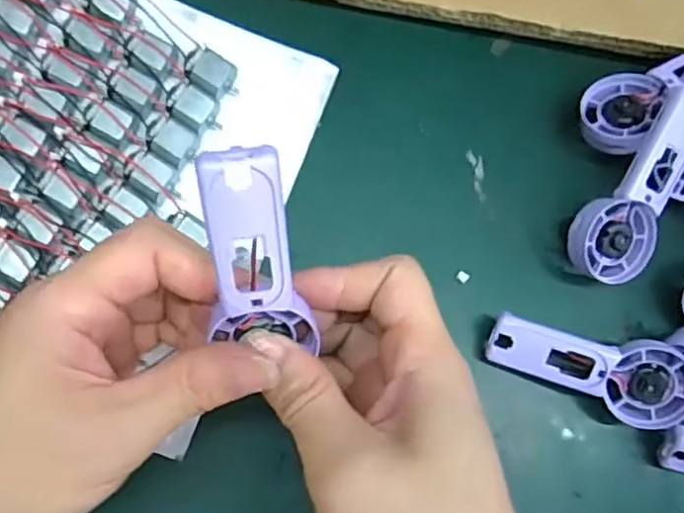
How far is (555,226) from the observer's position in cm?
34.4

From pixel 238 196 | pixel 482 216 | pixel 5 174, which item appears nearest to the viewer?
pixel 238 196

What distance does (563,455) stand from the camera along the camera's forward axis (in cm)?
31.7

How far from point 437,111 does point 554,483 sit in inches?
7.65

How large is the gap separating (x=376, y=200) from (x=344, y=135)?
3.7cm

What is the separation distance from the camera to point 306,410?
0.687ft

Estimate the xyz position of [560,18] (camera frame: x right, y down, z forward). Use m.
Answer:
(0.109, -0.119, 0.342)

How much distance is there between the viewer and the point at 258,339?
8.69 inches

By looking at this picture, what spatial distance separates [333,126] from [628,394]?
194mm

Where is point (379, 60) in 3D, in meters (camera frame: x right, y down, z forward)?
(0.019, -0.100, 0.346)

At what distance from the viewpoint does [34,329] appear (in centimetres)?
19.8

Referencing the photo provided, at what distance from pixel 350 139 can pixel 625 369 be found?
173 millimetres

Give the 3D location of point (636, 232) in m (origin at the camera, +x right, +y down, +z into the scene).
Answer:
(0.142, -0.010, 0.326)

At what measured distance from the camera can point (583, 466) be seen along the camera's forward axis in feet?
1.04

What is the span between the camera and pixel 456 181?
34.1 cm

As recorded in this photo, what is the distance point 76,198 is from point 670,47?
300mm

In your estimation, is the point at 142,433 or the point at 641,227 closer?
the point at 142,433

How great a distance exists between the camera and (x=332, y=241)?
0.33 meters

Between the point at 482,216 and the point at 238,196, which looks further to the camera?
the point at 482,216

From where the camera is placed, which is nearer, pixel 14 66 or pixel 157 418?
pixel 157 418

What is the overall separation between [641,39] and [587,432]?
198 mm

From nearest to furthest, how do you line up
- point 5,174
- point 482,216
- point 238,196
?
point 238,196
point 5,174
point 482,216

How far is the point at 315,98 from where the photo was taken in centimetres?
34.0
